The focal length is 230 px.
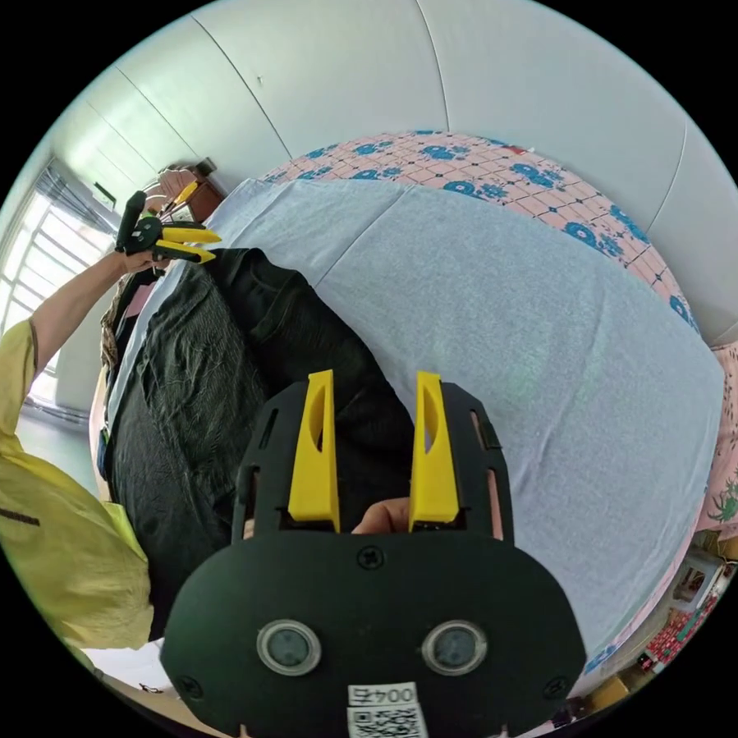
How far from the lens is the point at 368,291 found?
28.3 cm

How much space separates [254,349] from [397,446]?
0.734ft

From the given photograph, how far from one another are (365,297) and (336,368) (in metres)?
0.107

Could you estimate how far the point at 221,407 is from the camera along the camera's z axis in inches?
10.60

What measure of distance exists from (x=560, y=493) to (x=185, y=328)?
24.45 inches

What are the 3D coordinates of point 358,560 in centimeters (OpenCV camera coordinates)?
(-0.3, 4.5, 4.2)

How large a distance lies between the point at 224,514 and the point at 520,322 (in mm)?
409

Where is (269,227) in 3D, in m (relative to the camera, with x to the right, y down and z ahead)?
(-0.218, -0.310, 0.422)

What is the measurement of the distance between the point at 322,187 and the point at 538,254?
1.523ft

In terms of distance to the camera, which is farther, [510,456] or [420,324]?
[420,324]

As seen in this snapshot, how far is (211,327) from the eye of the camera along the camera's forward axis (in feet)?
1.099

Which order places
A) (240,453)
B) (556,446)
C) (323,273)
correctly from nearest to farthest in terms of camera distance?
(556,446) → (240,453) → (323,273)

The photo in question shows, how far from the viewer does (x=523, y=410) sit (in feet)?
0.611

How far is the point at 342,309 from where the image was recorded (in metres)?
0.285

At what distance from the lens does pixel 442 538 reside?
4.5 cm

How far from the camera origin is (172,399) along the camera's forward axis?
314 mm

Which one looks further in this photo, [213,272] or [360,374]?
[213,272]

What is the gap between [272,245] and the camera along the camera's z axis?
38.9cm

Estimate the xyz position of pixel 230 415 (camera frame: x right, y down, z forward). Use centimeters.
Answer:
(-17.9, 5.8, 25.9)

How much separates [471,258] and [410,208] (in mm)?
151

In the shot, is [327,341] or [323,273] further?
[323,273]

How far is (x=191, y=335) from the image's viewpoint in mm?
351

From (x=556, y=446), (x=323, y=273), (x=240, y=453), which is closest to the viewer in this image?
(x=556, y=446)
